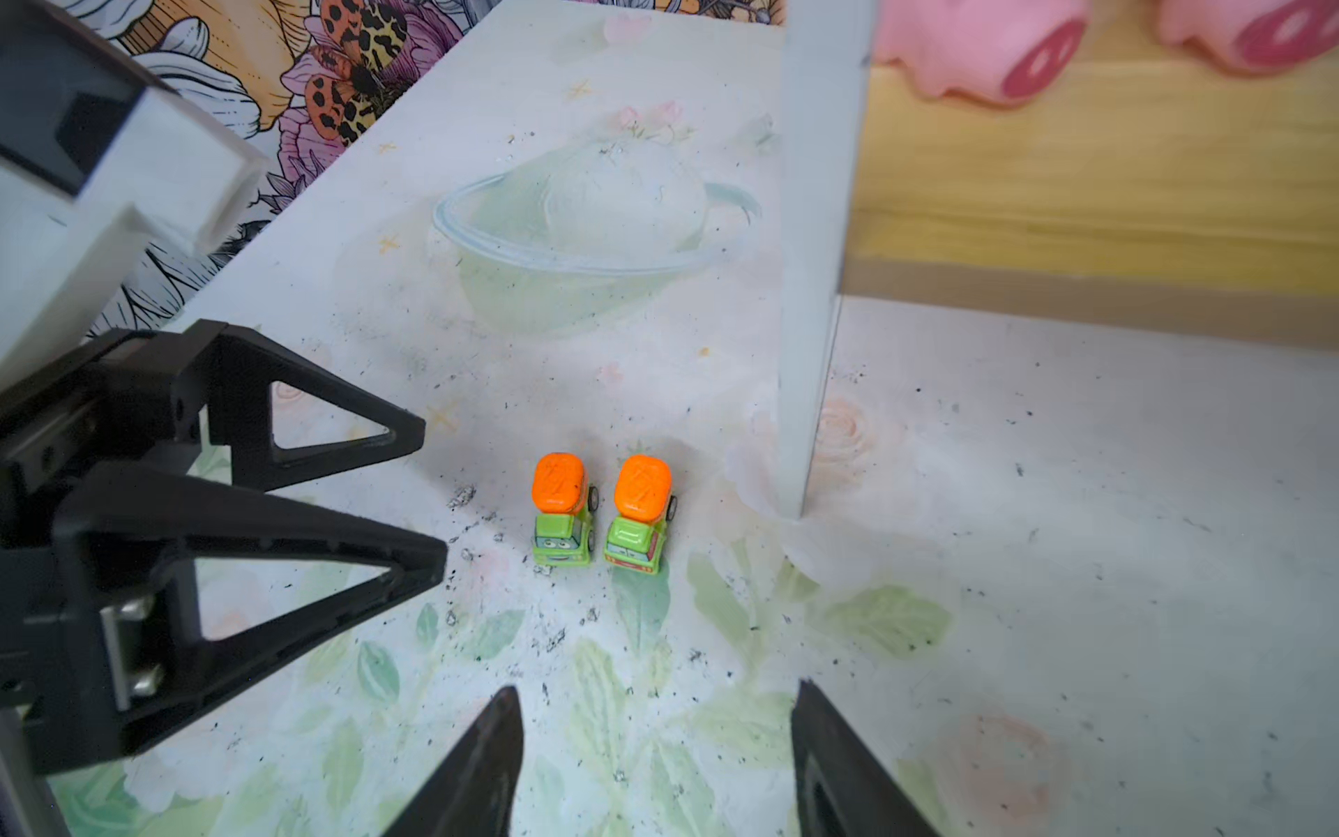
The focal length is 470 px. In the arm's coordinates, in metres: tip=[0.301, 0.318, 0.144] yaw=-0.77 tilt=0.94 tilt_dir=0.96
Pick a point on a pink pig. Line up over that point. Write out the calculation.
Pink pig: at (992, 50)
Going straight down, the gripper lands at: (715, 697)
Offset right in the picture ~ 0.078 m
Offset up in the picture ~ 0.111 m
Picture right, in the arm's axes = (cos(yaw), sin(yaw)) = (cos(-0.77), sin(-0.77)) = (0.718, -0.696)
Picture up, in the arm's axes = (-sin(yaw), cos(yaw)) = (0.696, 0.718)
Move = offset right * picture right + offset up * picture up = 0.078 * (0.718, -0.696) + 0.111 * (0.696, 0.718) = (0.133, 0.025) m
Goal = tip + move = (0.301, 0.318) + (0.133, 0.025) = (0.434, 0.343) m
Distance to move = sqrt(0.133**2 + 0.025**2) = 0.135 m
Lined up before the move (within 0.02 m)? 0.135 >= 0.02, so no
